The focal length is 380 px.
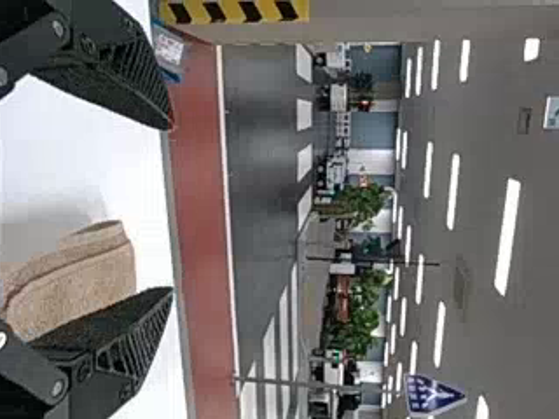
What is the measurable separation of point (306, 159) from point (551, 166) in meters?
4.970

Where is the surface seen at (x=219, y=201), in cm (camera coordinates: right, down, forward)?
(-50.3, -6.7, 328.0)

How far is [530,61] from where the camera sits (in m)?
3.405

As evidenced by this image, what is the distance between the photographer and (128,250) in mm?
392

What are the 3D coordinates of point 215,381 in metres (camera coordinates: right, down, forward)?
(-0.545, 1.493, 3.337)

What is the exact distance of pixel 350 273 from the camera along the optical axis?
40.713 feet

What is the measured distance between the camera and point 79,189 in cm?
38.7

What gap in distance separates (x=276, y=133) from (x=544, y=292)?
3544 millimetres

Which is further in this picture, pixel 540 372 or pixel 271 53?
pixel 271 53

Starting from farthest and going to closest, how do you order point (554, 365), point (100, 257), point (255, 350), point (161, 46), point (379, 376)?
point (379, 376) → point (255, 350) → point (554, 365) → point (161, 46) → point (100, 257)

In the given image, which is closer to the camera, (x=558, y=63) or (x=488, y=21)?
(x=488, y=21)

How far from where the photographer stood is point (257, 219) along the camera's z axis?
4378 mm

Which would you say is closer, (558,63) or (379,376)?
(558,63)

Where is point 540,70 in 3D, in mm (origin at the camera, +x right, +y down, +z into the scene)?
(2365, -1263, 3193)

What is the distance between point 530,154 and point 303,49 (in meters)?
4.797

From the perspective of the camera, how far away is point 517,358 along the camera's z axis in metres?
3.516

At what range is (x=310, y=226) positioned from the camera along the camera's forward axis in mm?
7925

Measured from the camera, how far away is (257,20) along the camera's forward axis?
6.488 feet

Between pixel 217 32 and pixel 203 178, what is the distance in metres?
1.067

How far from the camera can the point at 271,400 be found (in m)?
4.998

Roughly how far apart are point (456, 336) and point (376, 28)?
16.603 ft

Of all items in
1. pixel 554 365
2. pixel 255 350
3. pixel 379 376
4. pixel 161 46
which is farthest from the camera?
pixel 379 376

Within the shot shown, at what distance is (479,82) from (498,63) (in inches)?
28.46
